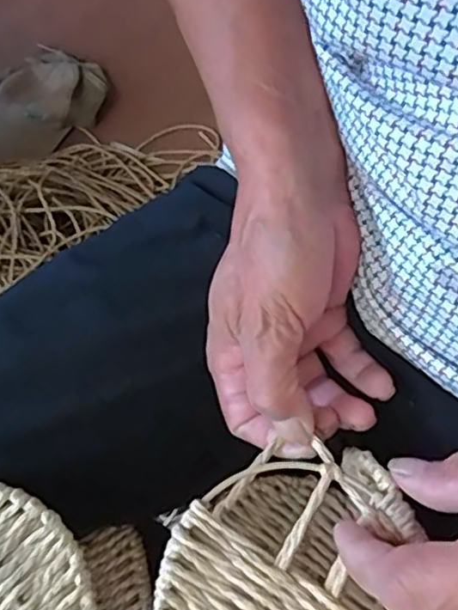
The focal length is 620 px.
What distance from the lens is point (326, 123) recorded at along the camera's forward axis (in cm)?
32.0

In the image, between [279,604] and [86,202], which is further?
[86,202]

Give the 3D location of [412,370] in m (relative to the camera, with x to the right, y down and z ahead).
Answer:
(0.098, 0.035, 0.339)

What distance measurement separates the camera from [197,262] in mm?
357

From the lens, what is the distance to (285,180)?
29.0 centimetres

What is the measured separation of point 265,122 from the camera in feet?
0.98

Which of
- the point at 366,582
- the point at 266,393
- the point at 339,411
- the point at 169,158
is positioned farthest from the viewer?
the point at 169,158

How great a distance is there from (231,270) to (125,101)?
740 mm

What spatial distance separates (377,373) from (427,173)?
114 millimetres

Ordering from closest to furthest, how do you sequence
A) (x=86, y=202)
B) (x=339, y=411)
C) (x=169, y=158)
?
1. (x=339, y=411)
2. (x=86, y=202)
3. (x=169, y=158)

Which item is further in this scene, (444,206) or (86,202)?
(86,202)

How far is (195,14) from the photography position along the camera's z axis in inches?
13.29

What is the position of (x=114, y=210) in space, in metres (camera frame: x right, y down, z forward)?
(-0.158, -0.130, 0.844)

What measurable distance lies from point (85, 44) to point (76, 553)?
2.878ft

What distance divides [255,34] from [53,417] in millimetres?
222

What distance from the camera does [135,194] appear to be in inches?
34.23

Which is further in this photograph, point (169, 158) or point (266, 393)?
point (169, 158)

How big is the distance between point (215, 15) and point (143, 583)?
0.33 metres

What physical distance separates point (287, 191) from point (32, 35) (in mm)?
1116

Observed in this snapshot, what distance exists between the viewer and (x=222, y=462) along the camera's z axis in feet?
1.26

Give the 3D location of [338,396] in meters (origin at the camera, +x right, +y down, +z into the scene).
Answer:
(0.058, 0.048, 0.338)

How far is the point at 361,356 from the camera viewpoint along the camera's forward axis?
1.132 feet

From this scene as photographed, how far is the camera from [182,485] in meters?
0.38
